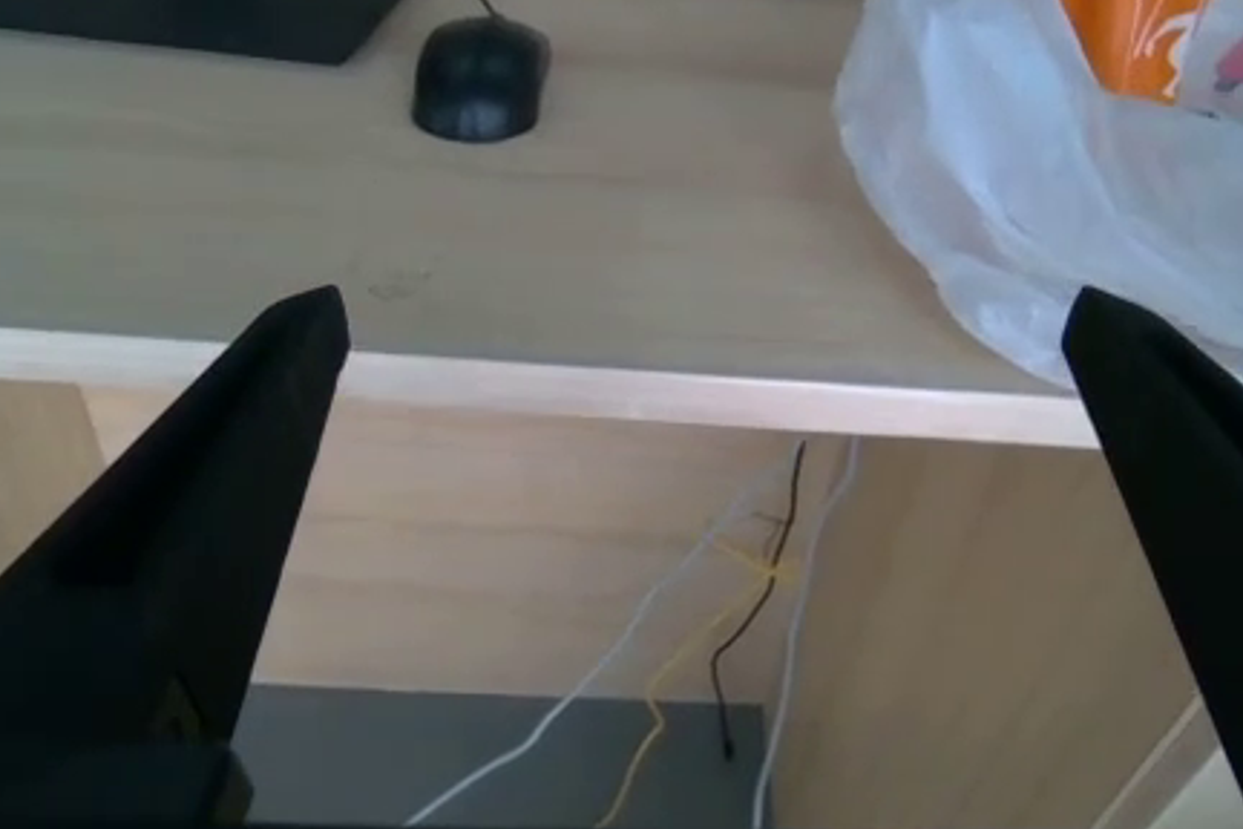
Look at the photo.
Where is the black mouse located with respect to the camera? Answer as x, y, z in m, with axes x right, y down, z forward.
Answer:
(-0.061, -0.110, 0.363)
